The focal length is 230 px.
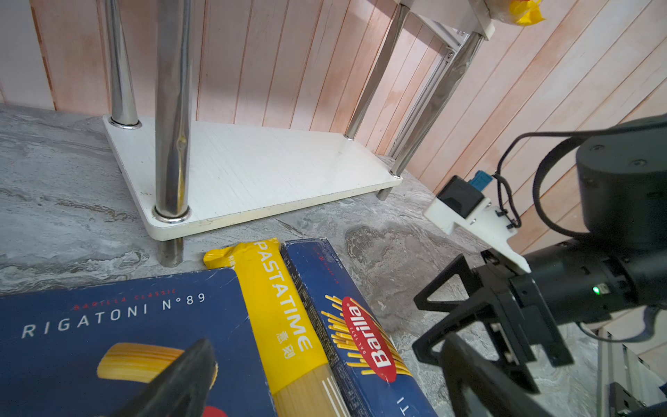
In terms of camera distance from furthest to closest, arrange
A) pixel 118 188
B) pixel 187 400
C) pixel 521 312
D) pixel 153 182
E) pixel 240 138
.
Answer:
pixel 240 138, pixel 118 188, pixel 153 182, pixel 521 312, pixel 187 400

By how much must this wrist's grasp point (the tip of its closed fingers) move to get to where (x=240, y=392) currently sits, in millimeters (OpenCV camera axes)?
(-50, 48, 46)

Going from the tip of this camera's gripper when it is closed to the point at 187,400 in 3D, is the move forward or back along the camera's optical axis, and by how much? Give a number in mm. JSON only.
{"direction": "back", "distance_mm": 17}

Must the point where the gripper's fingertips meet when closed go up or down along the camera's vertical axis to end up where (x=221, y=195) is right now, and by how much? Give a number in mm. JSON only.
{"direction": "up", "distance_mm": 72}

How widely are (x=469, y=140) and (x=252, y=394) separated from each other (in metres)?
0.864

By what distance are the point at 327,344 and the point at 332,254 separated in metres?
0.106

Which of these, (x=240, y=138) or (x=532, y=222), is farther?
(x=532, y=222)

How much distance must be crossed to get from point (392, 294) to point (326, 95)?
0.511 metres

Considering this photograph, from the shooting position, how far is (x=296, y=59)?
53.2 cm

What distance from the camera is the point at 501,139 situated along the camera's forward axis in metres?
0.693

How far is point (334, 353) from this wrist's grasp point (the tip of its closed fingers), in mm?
145

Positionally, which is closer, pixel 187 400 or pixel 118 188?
pixel 187 400

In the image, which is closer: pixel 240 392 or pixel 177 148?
pixel 240 392

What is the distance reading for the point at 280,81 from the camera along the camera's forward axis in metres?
0.542

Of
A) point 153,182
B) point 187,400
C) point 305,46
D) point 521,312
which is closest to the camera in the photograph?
point 187,400

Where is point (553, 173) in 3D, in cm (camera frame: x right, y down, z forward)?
(60.3, -10.4, 61.8)

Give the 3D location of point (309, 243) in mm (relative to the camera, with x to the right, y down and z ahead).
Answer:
(-22, 34, 307)

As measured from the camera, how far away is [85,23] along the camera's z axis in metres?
0.342

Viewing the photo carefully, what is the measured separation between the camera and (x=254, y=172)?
32.0cm

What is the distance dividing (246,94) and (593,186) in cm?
56.0

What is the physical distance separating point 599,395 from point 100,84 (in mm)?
945

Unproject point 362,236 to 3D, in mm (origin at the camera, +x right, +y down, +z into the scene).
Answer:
(66, 35, 428)

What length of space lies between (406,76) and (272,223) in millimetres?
671

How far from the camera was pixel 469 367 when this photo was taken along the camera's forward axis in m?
0.077

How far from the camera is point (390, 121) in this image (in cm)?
83.6

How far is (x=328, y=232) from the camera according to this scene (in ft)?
1.307

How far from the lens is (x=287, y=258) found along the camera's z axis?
0.283 meters
